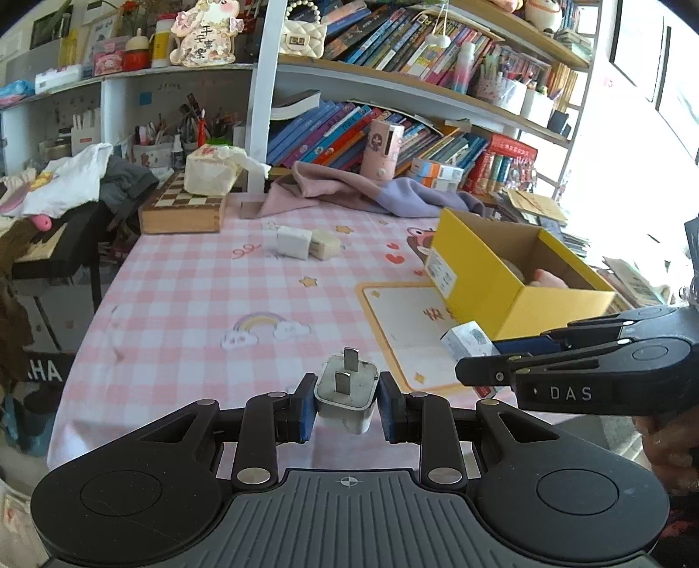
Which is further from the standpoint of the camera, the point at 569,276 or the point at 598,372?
the point at 569,276

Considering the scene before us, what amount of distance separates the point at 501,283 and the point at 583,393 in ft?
0.94

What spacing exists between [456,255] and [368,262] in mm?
153

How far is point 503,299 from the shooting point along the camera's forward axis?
36.0 cm

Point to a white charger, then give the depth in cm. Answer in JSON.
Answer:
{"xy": [294, 243], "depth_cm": 50.1}

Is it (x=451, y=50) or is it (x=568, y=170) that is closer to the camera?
(x=451, y=50)

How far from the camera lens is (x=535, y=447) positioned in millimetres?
63

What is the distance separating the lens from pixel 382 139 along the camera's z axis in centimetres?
72.0

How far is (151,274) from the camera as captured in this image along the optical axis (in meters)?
0.42

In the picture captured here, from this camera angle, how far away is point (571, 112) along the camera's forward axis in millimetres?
775

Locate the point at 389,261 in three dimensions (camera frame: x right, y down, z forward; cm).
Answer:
(6.6, -6.9, 56.3)

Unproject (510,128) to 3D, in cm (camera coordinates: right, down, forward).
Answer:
(63.1, -68.4, 104.5)

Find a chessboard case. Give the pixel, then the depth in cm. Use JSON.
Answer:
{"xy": [184, 210], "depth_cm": 50.0}

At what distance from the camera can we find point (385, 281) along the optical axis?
511 millimetres

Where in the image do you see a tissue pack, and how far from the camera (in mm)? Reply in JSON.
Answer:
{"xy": [212, 173], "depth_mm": 520}

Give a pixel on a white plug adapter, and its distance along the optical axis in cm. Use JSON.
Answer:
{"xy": [346, 393], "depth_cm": 12.9}

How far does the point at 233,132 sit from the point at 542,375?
81.4 cm

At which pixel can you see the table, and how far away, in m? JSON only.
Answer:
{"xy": [197, 306], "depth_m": 0.387}

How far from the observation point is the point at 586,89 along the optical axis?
0.68 meters

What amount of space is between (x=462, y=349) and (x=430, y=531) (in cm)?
17.5

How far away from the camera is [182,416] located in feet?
0.27

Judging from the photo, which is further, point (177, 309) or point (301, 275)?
point (301, 275)
